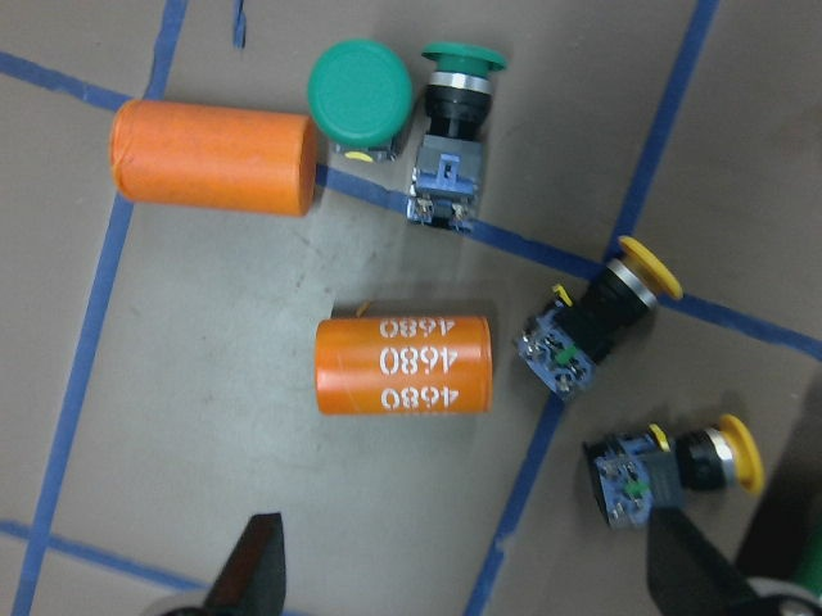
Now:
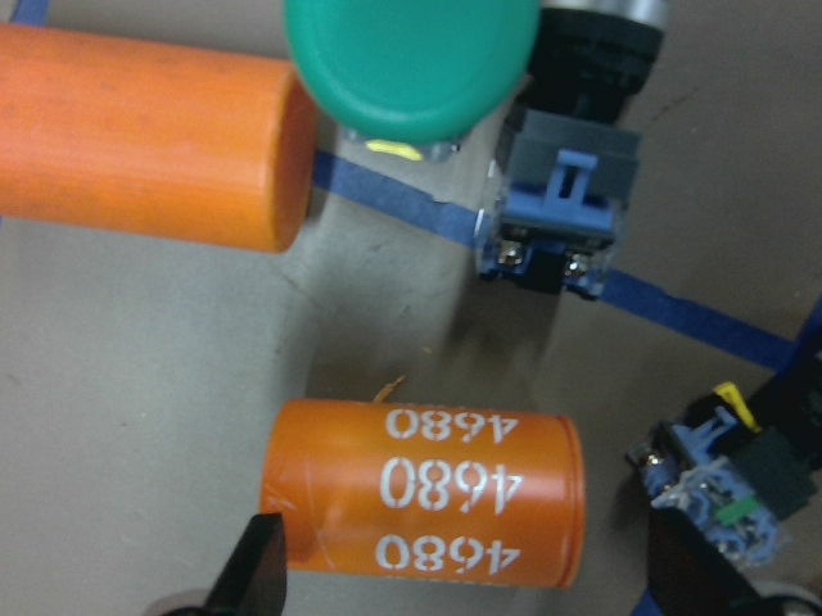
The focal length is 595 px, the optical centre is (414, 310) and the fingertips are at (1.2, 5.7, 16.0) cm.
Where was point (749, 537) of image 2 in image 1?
[577, 371]
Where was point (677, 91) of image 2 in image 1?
[514, 123]
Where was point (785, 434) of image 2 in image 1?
[592, 310]
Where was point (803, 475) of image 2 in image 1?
[603, 333]
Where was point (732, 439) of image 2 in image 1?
[562, 315]
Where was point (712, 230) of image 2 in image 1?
[543, 199]
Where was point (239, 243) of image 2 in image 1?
[280, 211]
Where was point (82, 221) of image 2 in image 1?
[196, 202]
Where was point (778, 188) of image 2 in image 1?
[576, 173]
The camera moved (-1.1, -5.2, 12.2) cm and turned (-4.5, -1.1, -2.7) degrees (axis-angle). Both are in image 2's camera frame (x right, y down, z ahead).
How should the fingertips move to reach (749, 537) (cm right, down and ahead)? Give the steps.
In image 1: (577, 371)
Lens distortion: small
Without the rotation = (577, 371) rotated by (4.5, 1.1, 2.7) degrees = (586, 332)
Shift in y = 332 - 537 = -205 px
Pixels from centre = 332 - 310 = 22 px
Depth = (focal length * move down - pixels from centre * move ahead) / shift = (595 * (-5.2) - 22 * 12.2) / (-205) = (-3094 - 268.4) / (-205) = -3362.4 / (-205) = 16.4 cm
Right of the camera = (x - centre x) * depth / focal length = (749 - 414) * 16.4 / 595 = 9.2 cm
Down from the camera = (y - centre y) * depth / focal length = (537 - 310) * 16.4 / 595 = 6.3 cm
From the fingertips = (right, down, depth) - fingertips = (9.2, 6.3, 16.4) - (1.2, 5.7, 16.0) = (8.0, 0.6, 0.4) cm
Between the fingers? no
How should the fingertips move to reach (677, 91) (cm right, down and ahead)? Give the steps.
In image 1: (514, 123)
Lens distortion: small
Without the rotation = (514, 123) rotated by (4.5, 1.1, 2.7) degrees = (539, 75)
Shift in x = 539 - 677 = -138 px
Pixels from centre = 539 - 414 = 125 px
Depth = (focal length * move right - pixels from centre * move ahead) / shift = (595 * (-1.1) - 125 * 12.2) / (-138) = (-654.5 - 1525) / (-138) = -2179.5 / (-138) = 15.8 cm
Right of the camera = (x - centre x) * depth / focal length = (677 - 414) * 15.8 / 595 = 7.0 cm
Down from the camera = (y - centre y) * depth / focal length = (91 - 310) * 15.8 / 595 = -5.8 cm
From the fingertips = (right, down, depth) - fingertips = (7.0, -5.8, 15.8) - (1.2, 5.7, 16.0) = (5.8, -11.5, -0.2) cm
Between the fingers? no
